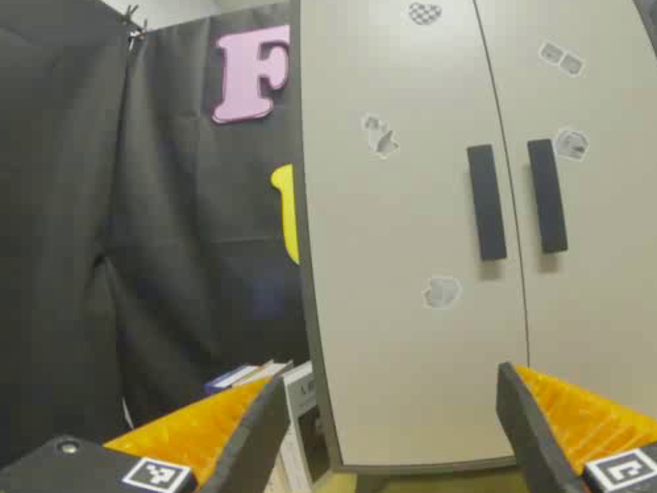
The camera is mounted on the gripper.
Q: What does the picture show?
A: A pale two-door cabinet with dark handles and a few stickers stands in front of a black curtain with colourful letters, with some books beside it and orange gripper fingers at the bottom.
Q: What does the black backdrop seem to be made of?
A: It seems to be made of fabric.
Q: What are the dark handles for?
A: They are for pulling the cabinet doors open.
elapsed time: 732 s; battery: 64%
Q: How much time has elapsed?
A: 732 seconds
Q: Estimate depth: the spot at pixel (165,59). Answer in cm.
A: roughly 116.8 cm
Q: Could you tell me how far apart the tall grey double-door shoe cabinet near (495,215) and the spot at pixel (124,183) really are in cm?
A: roughly 106.5 cm
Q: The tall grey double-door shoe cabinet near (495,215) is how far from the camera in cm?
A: roughly 44.9 cm
